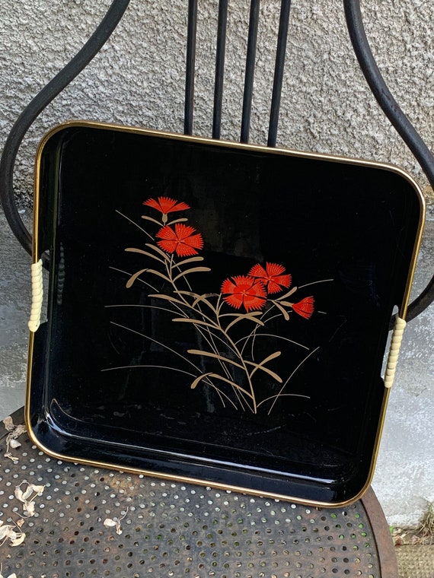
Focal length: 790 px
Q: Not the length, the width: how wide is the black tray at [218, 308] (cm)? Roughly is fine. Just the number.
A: 33
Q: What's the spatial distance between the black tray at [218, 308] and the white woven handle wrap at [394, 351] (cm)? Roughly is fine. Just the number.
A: 17
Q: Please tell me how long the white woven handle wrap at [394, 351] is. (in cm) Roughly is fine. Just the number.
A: 7
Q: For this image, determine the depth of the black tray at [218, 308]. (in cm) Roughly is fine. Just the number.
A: 76
